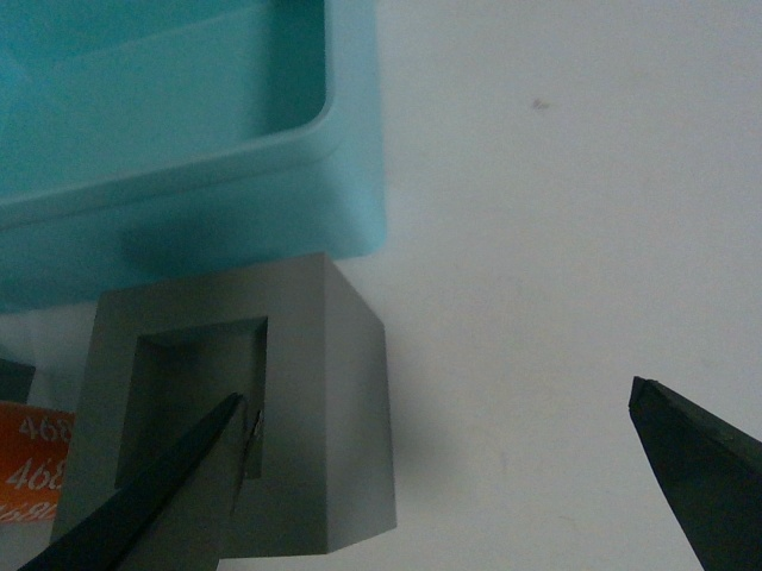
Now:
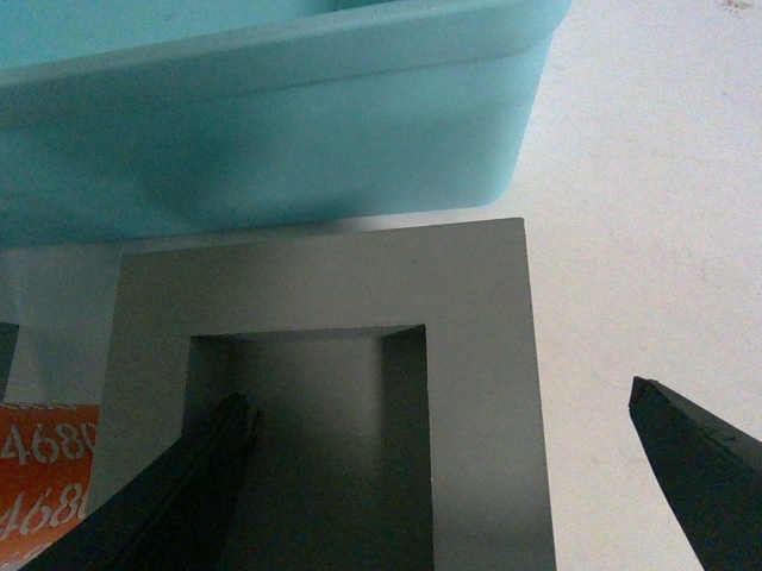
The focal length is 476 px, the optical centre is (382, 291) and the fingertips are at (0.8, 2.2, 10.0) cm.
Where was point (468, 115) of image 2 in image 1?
[316, 196]
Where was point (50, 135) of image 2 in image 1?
[66, 223]
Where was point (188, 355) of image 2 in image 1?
[135, 347]
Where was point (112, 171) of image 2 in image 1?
[105, 244]
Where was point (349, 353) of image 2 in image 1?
[238, 345]
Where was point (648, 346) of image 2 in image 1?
[481, 345]
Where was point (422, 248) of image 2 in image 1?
[268, 272]
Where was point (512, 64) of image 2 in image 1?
[324, 165]
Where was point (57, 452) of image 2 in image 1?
[56, 435]
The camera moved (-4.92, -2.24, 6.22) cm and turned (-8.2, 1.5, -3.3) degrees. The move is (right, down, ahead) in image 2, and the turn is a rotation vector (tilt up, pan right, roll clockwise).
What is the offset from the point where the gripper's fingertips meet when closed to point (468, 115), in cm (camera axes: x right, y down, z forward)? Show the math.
In image 1: (316, 196)
Lens distortion: small
With the camera's turn undone = (316, 196) rotated by (8.2, -1.5, 3.3) degrees = (308, 118)
Parallax in x = 308 - 468 = -160 px
Pixels from centre = 308 - 382 = -74 px
Depth = (focal length * move right - pixels from centre * move ahead) / parallax = (476 * (-4.92) - (-74) * 6.22) / (-160) = (-2341.92 - (-460.28)) / (-160) = -1881.64 / (-160) = 11.8 cm
Right of the camera = (x - centre x) * depth / focal length = (468 - 382) * 11.8 / 476 = 2.1 cm
Down from the camera = (y - centre y) * depth / focal length = (115 - 291) * 11.8 / 476 = -4.4 cm
From the fingertips = (right, down, depth) - fingertips = (2.1, -4.4, 11.8) - (0.8, 2.2, 10.0) = (1.3, -6.6, 1.8) cm
Between the fingers? no
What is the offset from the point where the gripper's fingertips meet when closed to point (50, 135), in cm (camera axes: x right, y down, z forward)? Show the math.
In image 1: (66, 223)
Lens distortion: small, but the point shifts too little to triangulate reliably
Estimated depth ~ 11.6 cm
Right of the camera = (x - centre x) * depth / focal length = (50 - 382) * 11.6 / 476 = -8.1 cm
Down from the camera = (y - centre y) * depth / focal length = (135 - 291) * 11.6 / 476 = -3.8 cm
From the fingertips = (right, down, depth) - fingertips = (-8.1, -3.8, 11.6) - (0.8, 2.2, 10.0) = (-8.9, -6.0, 1.6) cm
Between the fingers? no
